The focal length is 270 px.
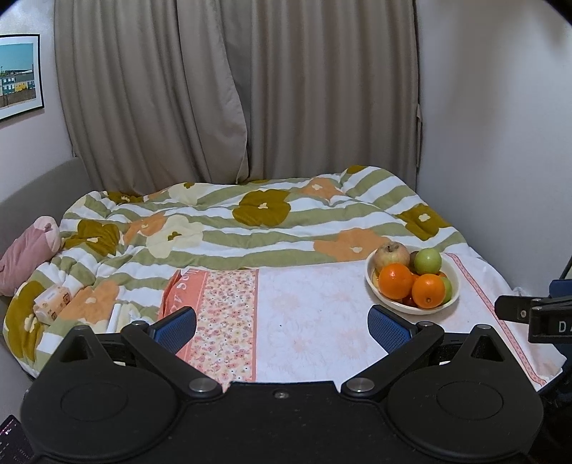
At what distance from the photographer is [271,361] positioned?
1.247 feet

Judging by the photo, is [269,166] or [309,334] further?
[269,166]

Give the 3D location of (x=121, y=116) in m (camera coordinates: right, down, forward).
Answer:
(-0.957, -0.783, 1.243)

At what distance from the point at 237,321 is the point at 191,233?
68.3cm

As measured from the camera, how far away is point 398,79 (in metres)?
1.222

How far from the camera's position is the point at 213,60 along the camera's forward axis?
1040mm

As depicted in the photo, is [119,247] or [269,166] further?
[269,166]

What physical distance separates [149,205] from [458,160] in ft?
5.477

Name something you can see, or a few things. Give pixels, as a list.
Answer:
- tissue pack (52, 302)

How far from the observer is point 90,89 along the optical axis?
3.537ft

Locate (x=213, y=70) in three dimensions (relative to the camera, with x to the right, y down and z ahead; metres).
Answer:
(-0.336, -0.871, 1.072)

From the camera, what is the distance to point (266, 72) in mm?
1193

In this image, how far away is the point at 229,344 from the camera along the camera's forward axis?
16.13 inches

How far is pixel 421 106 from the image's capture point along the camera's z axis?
127.1cm

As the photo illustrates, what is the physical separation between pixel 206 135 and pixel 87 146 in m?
0.859

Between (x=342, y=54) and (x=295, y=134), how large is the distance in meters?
0.554

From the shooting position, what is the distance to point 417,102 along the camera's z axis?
4.116 feet
